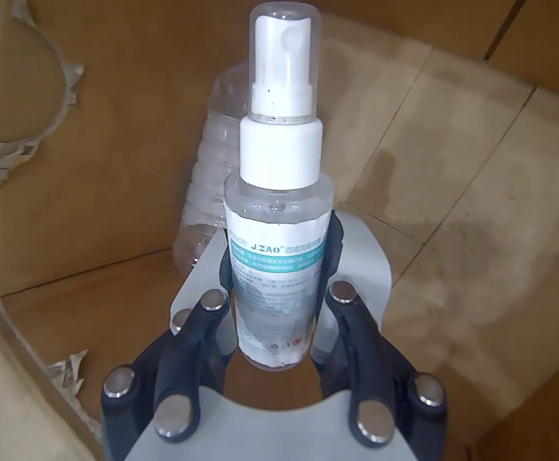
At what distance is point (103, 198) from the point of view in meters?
0.156

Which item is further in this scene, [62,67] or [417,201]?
[417,201]

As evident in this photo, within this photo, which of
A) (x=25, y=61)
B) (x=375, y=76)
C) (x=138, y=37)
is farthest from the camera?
(x=375, y=76)

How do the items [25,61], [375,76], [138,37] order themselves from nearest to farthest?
[25,61] → [138,37] → [375,76]

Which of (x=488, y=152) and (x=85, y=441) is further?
(x=488, y=152)

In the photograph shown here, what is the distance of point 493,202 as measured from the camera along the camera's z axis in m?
0.152

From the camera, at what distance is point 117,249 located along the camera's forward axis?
0.611 feet

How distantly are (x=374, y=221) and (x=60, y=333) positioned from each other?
0.645 ft

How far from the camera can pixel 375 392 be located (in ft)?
0.198

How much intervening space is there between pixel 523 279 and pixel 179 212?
245 millimetres

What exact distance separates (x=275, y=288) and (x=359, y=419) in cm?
5.2

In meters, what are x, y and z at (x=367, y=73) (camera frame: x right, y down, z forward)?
(0.055, -0.101, 0.165)

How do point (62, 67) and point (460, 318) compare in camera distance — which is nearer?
point (62, 67)

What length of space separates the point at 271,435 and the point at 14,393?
139 mm

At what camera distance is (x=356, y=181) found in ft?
0.595

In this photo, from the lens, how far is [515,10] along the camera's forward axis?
9.3 cm

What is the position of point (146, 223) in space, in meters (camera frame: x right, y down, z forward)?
(-0.098, -0.005, 0.195)

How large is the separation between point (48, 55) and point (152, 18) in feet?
0.166

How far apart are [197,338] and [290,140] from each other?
63 mm

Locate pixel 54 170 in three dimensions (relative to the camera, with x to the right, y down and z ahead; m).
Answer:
(-0.109, -0.029, 0.124)

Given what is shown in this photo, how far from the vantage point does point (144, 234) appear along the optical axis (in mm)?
200

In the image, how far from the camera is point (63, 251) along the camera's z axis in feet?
0.498

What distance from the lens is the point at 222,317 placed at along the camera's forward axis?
0.084 meters
